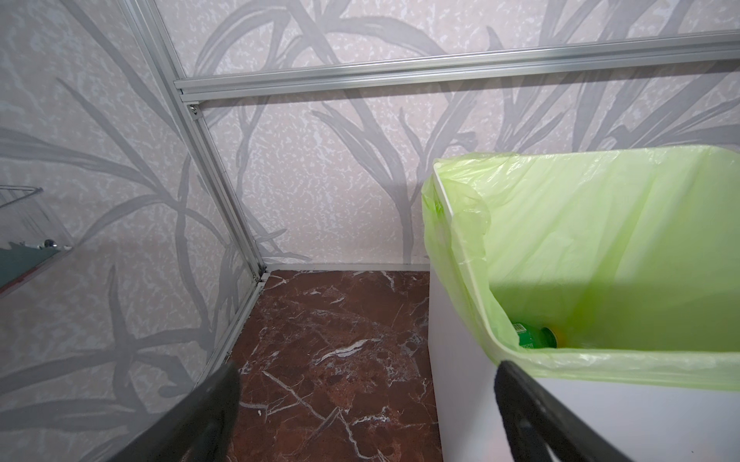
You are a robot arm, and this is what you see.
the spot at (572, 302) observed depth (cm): 39
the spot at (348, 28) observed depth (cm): 39
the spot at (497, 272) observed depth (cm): 37
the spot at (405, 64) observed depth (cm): 38
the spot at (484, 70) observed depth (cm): 38
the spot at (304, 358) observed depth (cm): 47
